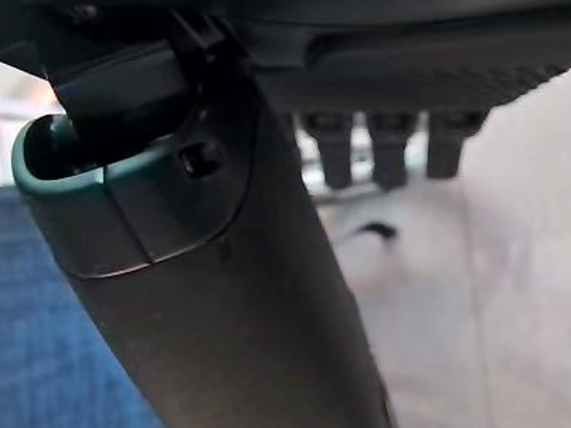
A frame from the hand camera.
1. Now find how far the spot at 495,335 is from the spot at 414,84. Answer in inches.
25.6 inches.
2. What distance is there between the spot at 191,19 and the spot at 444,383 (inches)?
27.9 inches.
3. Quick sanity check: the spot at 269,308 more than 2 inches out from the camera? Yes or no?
Yes.
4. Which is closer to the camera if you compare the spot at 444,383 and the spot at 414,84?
The spot at 414,84.
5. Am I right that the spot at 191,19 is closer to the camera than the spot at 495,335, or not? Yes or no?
Yes.
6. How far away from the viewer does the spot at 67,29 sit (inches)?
2.2 inches.
